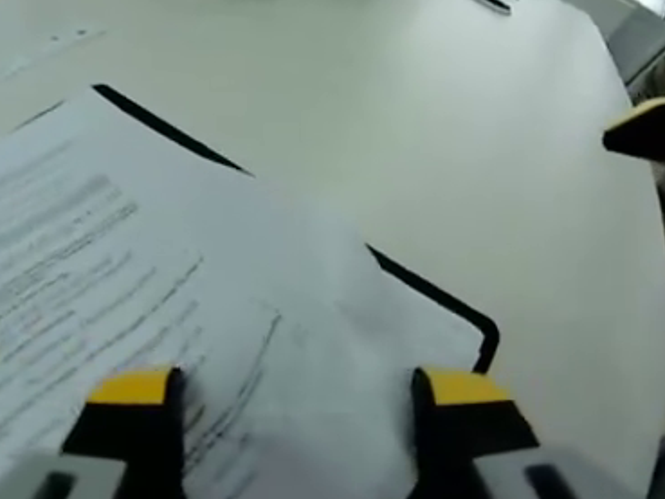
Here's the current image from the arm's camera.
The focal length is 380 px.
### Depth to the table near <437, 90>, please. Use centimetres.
~29.9cm.

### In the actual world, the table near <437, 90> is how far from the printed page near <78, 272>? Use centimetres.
~29.7cm.

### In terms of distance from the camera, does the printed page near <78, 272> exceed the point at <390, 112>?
No.

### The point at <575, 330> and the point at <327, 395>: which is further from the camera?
The point at <575, 330>.

